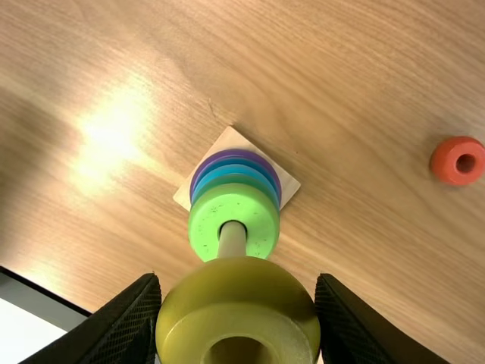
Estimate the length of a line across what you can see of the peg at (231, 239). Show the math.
Actual size: about 1.4 cm
Endpoints: (219, 239), (246, 240)
Size in the image = sqrt((246 - 219)^2 + (240 - 239)^2) = 27 px
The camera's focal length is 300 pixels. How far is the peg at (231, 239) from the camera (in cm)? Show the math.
Distance from the camera = focal length * actual size / size in the image = 300 * 1.4 / 27 = 15.6 cm
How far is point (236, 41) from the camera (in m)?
0.252
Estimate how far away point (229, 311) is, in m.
0.074
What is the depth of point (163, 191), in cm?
28.5
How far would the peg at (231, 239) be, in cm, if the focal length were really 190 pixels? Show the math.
Distance from the camera = focal length * actual size / size in the image = 190 * 1.4 / 27 = 9.9 cm
